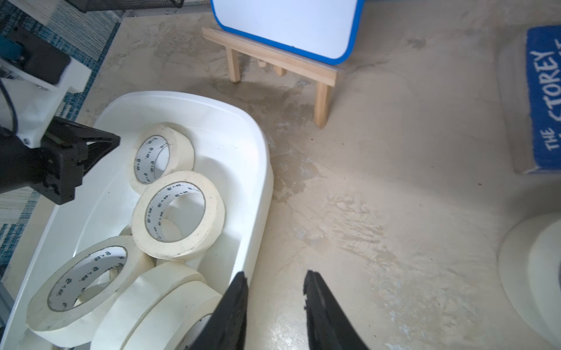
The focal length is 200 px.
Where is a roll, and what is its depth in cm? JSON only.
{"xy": [166, 247], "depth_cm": 24.9}
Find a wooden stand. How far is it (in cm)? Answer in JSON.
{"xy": [285, 61], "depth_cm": 22.7}
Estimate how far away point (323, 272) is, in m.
0.244
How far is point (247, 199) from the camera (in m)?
0.300
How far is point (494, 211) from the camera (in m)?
0.203
